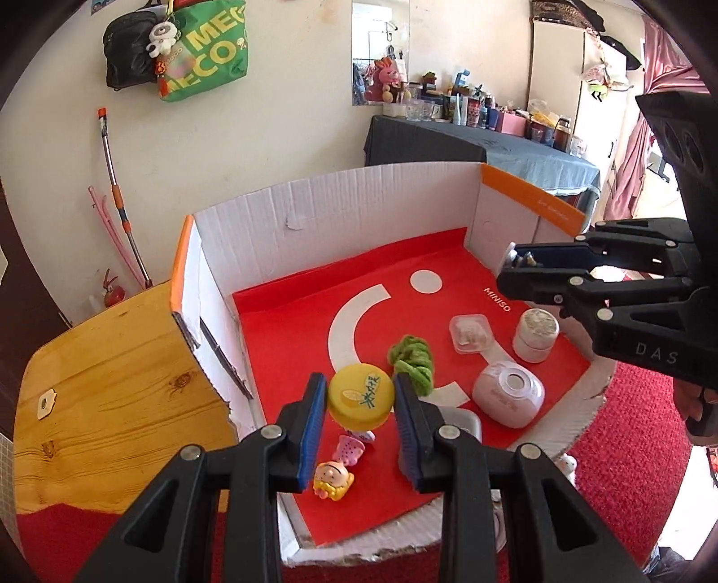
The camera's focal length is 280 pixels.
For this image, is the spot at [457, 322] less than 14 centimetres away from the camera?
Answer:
No.
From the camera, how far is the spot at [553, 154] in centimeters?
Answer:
Depth: 80.2 centimetres.
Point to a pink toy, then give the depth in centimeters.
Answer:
[351, 449], 14.3 centimetres
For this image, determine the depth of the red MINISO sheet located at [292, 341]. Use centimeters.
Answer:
21.7 centimetres from the camera.
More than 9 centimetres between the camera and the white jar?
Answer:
Yes.
